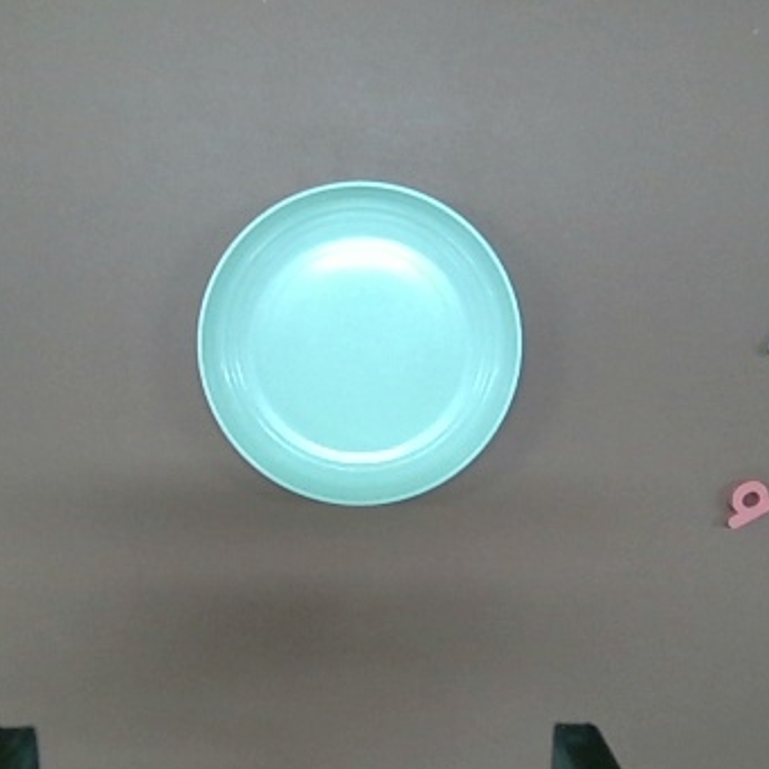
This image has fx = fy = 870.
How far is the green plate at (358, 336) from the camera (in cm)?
53.2
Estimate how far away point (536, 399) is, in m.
0.563
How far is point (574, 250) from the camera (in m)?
0.550
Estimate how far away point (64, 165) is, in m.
0.538
